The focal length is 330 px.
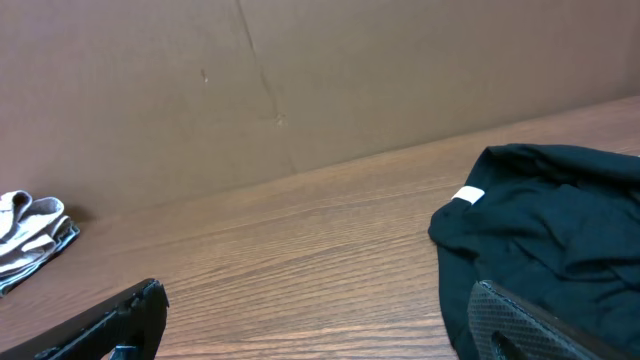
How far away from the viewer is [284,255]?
42.4 centimetres

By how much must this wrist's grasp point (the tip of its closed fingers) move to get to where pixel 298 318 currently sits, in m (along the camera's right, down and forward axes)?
(-0.019, 0.106, 0.232)

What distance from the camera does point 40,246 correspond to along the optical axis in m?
0.593

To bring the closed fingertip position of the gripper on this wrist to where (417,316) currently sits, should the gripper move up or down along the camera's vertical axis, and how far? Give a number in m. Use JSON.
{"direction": "down", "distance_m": 0.089}

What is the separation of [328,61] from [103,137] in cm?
46.4

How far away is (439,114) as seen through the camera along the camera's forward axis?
0.584m

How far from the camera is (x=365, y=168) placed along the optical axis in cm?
58.4

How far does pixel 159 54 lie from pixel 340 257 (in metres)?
0.457

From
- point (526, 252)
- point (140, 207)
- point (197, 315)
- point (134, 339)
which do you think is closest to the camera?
point (134, 339)

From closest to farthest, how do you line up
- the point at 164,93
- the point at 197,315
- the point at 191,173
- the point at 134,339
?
the point at 134,339, the point at 197,315, the point at 164,93, the point at 191,173

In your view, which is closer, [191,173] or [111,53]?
[111,53]

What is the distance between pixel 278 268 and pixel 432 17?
0.444m

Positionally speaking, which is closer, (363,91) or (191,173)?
(363,91)

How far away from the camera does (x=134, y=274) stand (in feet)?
1.594

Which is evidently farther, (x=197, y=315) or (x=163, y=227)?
(x=163, y=227)

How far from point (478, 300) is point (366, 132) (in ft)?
1.744

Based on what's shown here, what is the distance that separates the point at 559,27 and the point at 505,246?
41.4 centimetres

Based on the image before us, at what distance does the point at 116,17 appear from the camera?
0.525m

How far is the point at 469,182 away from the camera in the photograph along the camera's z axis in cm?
42.7

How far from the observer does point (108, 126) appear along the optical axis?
0.622 meters

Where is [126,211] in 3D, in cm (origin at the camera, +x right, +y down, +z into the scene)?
(-42.9, 7.4, 72.5)

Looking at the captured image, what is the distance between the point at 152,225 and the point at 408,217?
0.486m

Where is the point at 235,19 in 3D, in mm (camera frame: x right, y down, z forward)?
(-131, -256, 520)

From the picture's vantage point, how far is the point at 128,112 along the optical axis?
606 mm

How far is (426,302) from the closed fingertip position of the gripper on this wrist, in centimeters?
24.2

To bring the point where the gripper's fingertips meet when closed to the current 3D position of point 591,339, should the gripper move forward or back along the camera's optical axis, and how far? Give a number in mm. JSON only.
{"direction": "back", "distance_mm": 34}

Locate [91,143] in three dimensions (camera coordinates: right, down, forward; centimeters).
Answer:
(-45.1, -7.0, 64.3)
